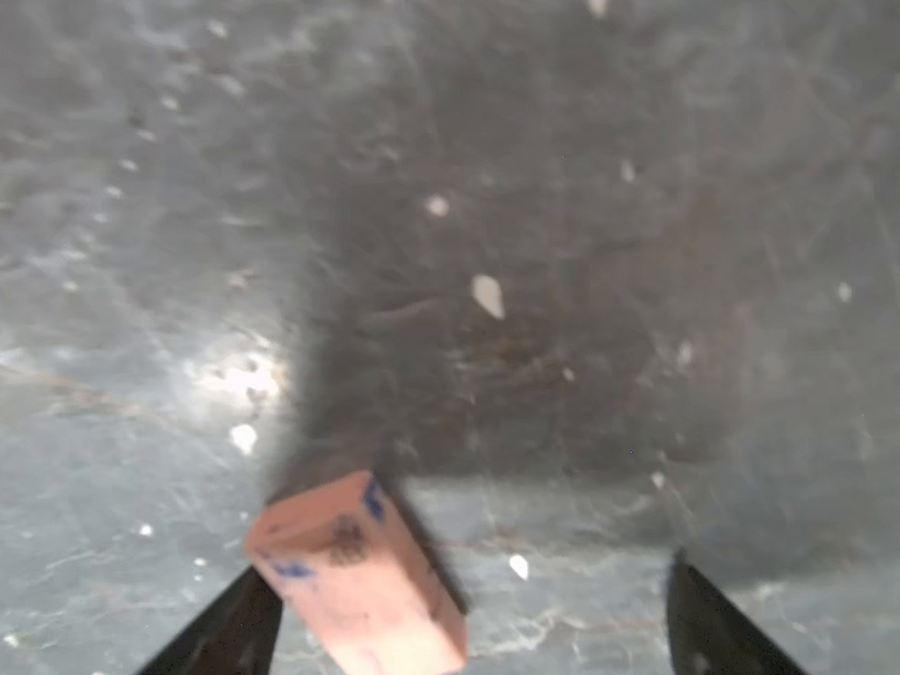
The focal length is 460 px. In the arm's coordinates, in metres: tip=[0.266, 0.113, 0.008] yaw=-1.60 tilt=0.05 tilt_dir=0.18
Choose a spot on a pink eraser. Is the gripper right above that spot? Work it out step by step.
Pink eraser: at (358, 595)
Going straight down, the gripper lands at: (483, 571)
Offset right in the image ≈ -0.024 m
Offset up in the image ≈ 0.005 m, ignoring height (the point only appears below the landing spot because of the viewpoint)
Image right, in the arm's axes = (cos(yaw), sin(yaw)) = (cos(-1.60), sin(-1.60)) = (-0.029, -1.000)
Image up, in the arm's axes = (-sin(yaw), cos(yaw)) = (1.000, -0.029)
Move = offset right × image right + offset up × image up = -0.024 × (-0.029, -1.000) + 0.005 × (1.000, -0.029) = (0.006, 0.024) m
Goal = tip + move = (0.266, 0.113) + (0.006, 0.024) = (0.272, 0.137) m
Length of the move = √(0.006² + 0.024²) = 0.025 m
Lined up (within 0.02 m)? 0.025 ≥ 0.02, so no
